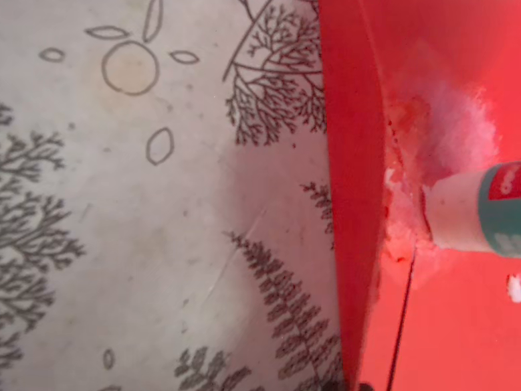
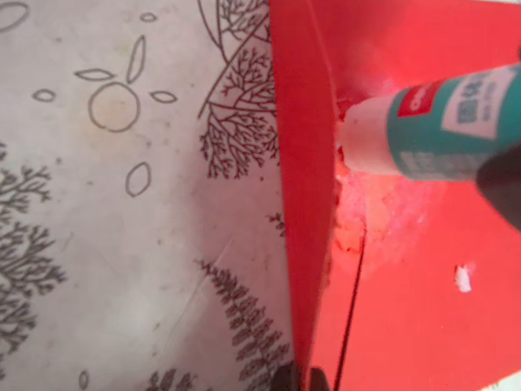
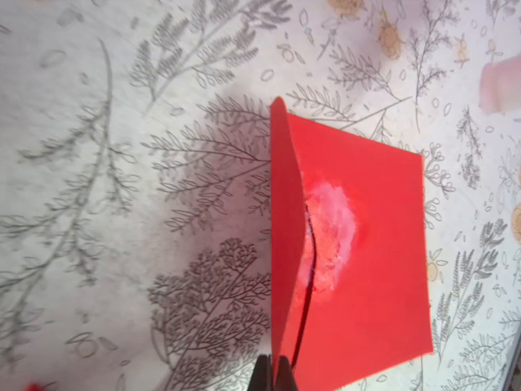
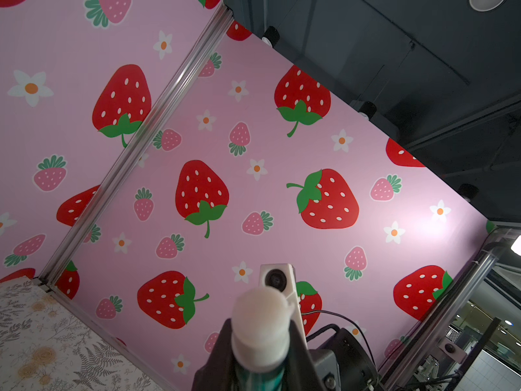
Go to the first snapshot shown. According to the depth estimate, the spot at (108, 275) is 9 cm from the camera.
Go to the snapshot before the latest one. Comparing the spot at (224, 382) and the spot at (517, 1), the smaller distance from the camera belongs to the spot at (224, 382).
